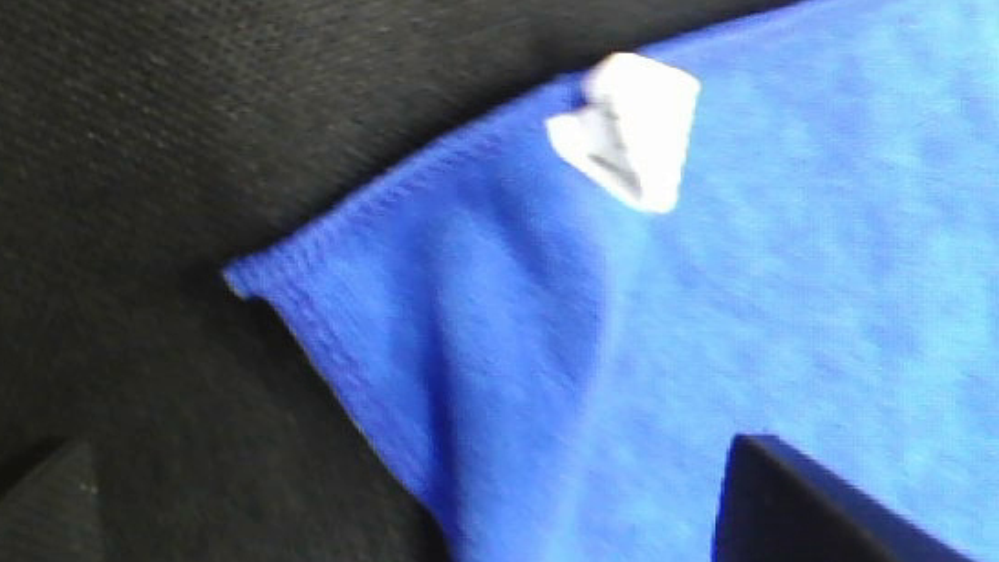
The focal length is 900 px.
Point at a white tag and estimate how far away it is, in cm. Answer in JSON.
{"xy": [626, 140], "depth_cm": 15.0}
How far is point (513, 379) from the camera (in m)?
0.148
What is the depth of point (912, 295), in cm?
18.8
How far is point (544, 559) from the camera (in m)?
0.154
